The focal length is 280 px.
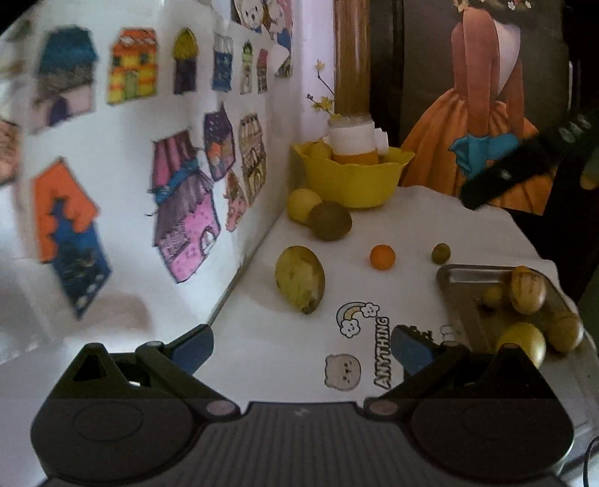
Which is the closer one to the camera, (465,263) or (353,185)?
(465,263)

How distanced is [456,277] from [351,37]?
0.492 m

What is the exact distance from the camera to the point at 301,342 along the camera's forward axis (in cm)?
25.3

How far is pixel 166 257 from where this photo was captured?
18.2cm

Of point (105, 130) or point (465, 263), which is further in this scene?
point (465, 263)

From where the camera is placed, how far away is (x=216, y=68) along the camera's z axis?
187mm

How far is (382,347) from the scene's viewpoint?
0.245 m

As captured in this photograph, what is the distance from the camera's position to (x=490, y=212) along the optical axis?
0.496 m

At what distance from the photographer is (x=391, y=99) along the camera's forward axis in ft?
2.158

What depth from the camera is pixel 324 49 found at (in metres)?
0.454

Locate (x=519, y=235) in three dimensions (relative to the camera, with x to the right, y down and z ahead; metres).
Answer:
(0.431, -0.047, 0.421)

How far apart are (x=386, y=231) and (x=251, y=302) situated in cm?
24.5

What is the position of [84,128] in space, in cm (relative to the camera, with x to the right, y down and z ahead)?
(-10.6, -6.4, 9.3)

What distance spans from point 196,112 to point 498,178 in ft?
0.689

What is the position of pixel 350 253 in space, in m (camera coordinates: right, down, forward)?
(0.068, -0.008, 0.374)

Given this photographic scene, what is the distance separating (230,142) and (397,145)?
64.5 cm

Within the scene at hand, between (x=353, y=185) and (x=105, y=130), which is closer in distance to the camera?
(x=105, y=130)

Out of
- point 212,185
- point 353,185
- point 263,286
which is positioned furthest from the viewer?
point 353,185

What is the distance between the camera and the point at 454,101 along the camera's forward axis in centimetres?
60.7

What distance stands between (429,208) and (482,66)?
0.522m

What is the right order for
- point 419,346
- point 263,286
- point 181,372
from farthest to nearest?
point 263,286 → point 419,346 → point 181,372

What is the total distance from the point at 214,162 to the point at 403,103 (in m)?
0.671

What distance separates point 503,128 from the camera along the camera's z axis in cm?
59.8
